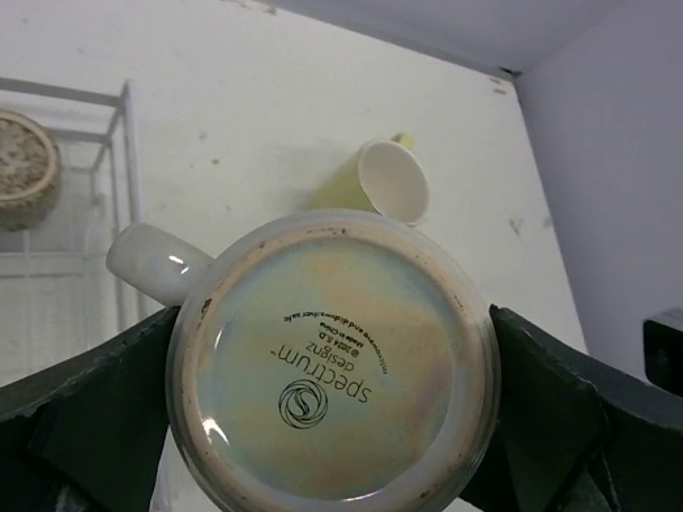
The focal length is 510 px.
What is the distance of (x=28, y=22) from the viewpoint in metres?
0.43

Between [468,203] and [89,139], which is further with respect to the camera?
[468,203]

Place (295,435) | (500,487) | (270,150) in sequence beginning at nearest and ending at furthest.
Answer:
(295,435)
(500,487)
(270,150)

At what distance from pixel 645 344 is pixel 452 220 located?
38.2cm

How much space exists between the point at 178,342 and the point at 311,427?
0.04 m

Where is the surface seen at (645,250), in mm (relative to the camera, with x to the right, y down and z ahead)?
(438, -8, 710)

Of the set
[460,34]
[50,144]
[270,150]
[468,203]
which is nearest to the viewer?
[50,144]

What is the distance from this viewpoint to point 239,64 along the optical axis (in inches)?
21.13

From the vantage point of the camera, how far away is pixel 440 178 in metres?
0.66

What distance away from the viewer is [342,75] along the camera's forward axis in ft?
2.03

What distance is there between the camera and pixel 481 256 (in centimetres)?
65.9

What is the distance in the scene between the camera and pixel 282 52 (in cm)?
57.6

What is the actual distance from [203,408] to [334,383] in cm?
3.1

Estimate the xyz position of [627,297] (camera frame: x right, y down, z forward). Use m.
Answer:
(0.422, 0.061, 0.730)

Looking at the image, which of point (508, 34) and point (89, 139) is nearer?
point (89, 139)

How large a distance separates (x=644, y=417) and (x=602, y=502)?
0.047 ft

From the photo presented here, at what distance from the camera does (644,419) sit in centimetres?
6.3

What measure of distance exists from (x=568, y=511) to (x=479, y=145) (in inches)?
27.50

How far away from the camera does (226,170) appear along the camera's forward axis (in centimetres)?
49.0

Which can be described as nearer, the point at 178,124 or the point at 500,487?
the point at 500,487

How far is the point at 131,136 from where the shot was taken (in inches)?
13.37

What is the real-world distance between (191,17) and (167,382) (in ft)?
1.64

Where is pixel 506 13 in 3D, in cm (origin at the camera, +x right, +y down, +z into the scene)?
(23.9, -35.2, 72.7)
